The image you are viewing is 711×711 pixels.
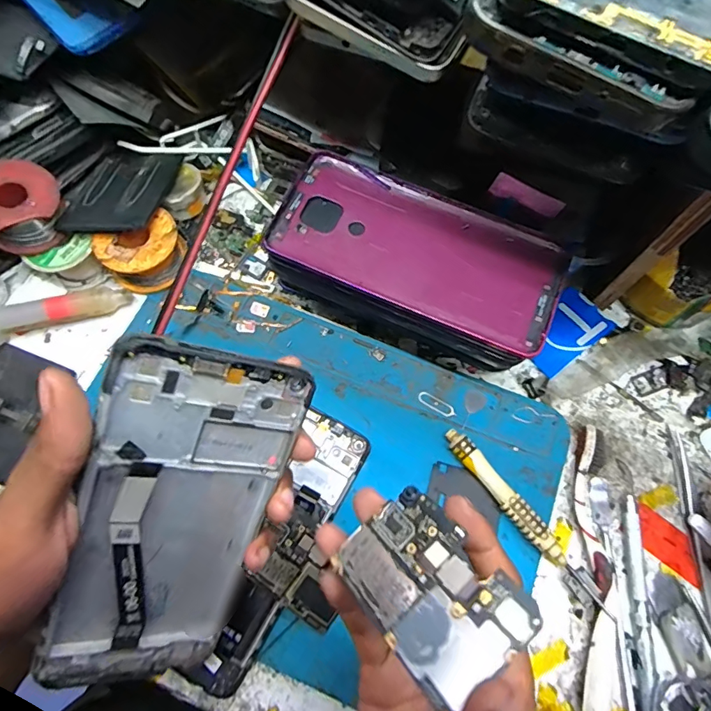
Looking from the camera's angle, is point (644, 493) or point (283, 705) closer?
point (283, 705)

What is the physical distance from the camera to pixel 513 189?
0.26m

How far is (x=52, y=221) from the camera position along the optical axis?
0.30m

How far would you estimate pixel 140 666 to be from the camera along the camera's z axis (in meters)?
0.20

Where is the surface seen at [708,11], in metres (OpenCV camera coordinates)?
(0.100, -0.098, 0.136)

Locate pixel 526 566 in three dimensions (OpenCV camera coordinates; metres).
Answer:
(0.099, 0.122, 0.264)

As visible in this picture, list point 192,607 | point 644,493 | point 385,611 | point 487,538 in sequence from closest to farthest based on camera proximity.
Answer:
1. point 385,611
2. point 487,538
3. point 192,607
4. point 644,493

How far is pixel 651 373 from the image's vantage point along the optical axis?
0.31 meters

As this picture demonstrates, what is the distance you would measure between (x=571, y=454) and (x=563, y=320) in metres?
0.09

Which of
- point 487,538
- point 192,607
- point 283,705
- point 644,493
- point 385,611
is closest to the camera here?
point 385,611

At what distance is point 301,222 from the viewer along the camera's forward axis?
0.27m

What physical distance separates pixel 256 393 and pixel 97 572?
0.09 m

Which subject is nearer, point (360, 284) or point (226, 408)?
point (226, 408)

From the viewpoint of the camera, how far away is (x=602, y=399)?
0.30 metres

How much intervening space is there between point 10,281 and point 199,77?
0.20 metres

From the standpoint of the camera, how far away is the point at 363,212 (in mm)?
270

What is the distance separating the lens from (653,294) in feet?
0.99

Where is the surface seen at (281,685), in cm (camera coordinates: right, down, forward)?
(-4.0, 17.6, 24.1)

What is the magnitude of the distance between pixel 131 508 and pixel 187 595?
6.0cm

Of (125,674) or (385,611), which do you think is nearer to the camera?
(385,611)

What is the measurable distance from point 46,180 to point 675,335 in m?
0.42

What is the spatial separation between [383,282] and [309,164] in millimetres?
88

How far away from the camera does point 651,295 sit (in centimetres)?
30.2
